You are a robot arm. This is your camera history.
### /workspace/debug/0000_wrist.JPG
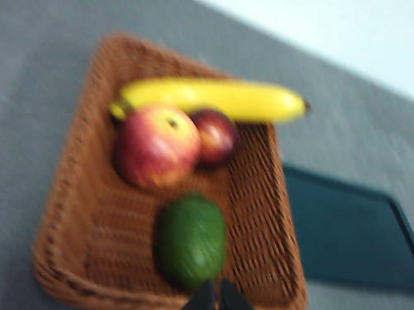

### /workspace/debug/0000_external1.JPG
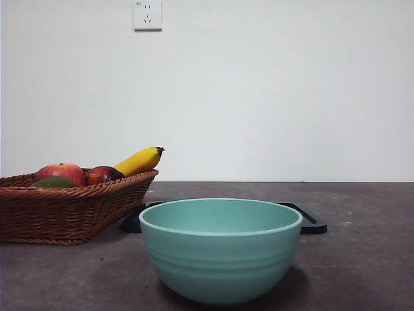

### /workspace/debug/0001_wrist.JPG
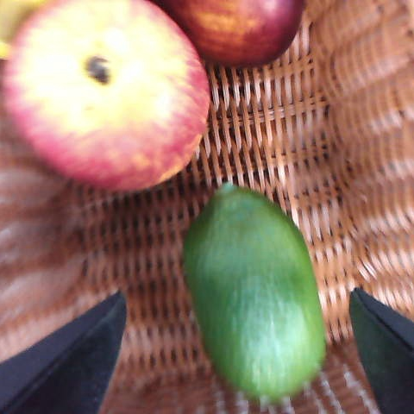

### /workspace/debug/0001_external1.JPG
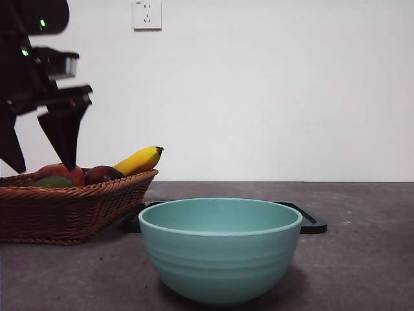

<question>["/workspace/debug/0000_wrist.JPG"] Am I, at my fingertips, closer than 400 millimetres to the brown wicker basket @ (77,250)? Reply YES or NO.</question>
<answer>YES.</answer>
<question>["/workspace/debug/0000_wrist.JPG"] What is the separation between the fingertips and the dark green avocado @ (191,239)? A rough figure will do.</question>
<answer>Approx. 155 millimetres.</answer>
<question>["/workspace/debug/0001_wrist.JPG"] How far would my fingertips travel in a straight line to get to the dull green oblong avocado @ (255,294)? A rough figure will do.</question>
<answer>Approx. 15 millimetres.</answer>
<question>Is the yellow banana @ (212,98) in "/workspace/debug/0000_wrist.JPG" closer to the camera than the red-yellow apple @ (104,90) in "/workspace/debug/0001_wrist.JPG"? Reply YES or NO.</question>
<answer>NO.</answer>
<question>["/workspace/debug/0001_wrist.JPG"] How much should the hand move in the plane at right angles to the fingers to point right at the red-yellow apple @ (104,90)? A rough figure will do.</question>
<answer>Left by 43 millimetres; up by 62 millimetres.</answer>
